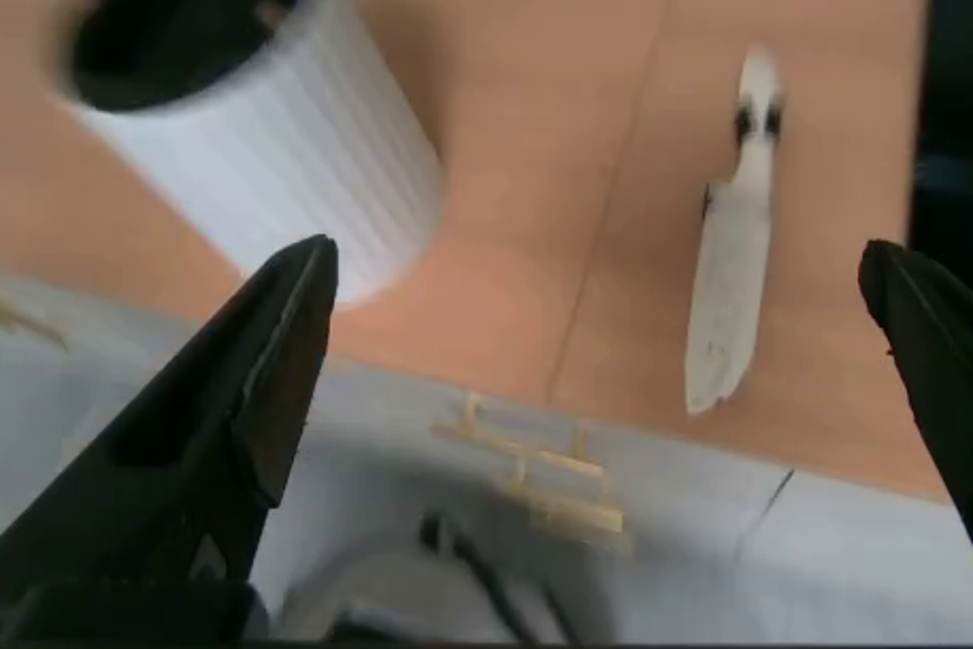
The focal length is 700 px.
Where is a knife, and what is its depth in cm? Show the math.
Position in the image: (731, 267)
Edges: (702, 228), (770, 238)
Size in pixels = √((770 − 702)² + (238 − 228)²) = 69 px
Physical size ≈ 4.5 cm
Depth = focal length × physical size / size in pixels = 700 × 4.5 / 69 = 45.7 cm
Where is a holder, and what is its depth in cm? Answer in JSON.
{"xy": [250, 107], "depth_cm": 33.0}
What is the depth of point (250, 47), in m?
0.356
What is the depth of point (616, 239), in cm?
49.7
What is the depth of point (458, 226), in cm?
52.2
